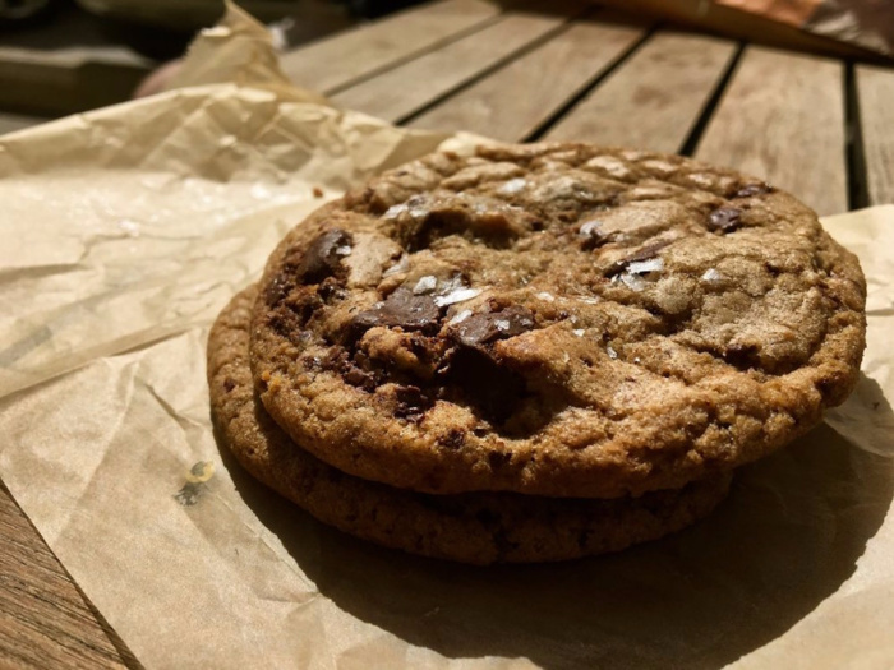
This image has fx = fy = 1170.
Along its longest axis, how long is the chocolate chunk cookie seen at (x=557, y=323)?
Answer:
~102 mm
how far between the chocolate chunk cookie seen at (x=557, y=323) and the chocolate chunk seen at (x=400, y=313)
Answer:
~27 mm
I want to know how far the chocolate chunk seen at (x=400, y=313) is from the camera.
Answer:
~198 mm
